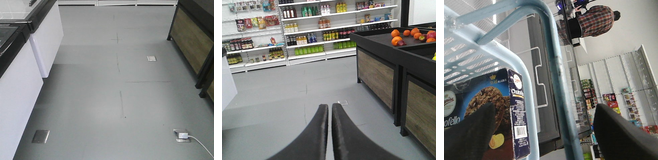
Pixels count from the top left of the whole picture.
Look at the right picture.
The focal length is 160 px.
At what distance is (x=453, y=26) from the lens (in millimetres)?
175

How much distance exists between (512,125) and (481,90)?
72mm

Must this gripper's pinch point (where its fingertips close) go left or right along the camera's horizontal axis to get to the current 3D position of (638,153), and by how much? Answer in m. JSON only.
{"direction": "right", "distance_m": 0.035}

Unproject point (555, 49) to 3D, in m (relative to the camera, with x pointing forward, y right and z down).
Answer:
(0.120, 0.006, -0.017)

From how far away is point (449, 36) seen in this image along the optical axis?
18.8 cm

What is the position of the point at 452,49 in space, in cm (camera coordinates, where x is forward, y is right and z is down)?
(21.2, -12.1, -3.0)

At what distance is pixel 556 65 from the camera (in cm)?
11.4

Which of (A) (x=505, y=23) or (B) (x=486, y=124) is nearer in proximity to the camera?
(B) (x=486, y=124)

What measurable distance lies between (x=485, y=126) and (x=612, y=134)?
0.069 m

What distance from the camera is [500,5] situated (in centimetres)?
15.9

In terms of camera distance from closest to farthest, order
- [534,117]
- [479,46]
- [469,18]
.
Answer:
[469,18]
[479,46]
[534,117]

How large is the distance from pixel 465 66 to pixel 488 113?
0.610ft

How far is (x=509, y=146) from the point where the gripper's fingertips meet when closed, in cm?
10.7

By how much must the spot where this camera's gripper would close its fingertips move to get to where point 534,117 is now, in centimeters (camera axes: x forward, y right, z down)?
(14.9, -2.1, 4.3)

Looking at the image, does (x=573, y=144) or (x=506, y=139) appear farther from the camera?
(x=506, y=139)

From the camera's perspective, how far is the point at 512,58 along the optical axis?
27.0 centimetres

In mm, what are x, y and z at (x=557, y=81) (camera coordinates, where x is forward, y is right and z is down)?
(110, 7, 6)

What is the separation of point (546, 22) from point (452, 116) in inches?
7.98

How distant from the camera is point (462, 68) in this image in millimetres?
257

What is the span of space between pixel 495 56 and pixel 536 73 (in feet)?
2.052

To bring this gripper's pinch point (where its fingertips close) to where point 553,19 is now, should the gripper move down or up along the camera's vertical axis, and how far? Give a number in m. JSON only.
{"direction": "up", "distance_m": 0.073}

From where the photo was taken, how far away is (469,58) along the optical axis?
0.237 m

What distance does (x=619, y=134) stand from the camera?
3.20 inches

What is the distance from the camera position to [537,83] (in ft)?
2.769

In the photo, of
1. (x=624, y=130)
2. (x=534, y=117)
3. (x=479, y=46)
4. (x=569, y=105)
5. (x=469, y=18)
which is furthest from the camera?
(x=534, y=117)

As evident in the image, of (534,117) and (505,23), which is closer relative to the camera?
(505,23)

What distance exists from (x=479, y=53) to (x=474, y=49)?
11 millimetres
